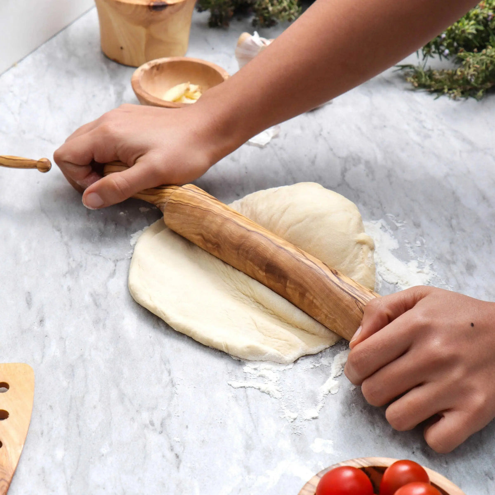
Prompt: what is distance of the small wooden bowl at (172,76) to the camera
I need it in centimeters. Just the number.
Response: 96.3

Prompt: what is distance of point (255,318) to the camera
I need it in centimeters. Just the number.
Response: 70.0

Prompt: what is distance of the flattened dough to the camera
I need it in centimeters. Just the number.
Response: 72.4

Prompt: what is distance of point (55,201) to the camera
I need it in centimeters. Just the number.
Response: 82.2

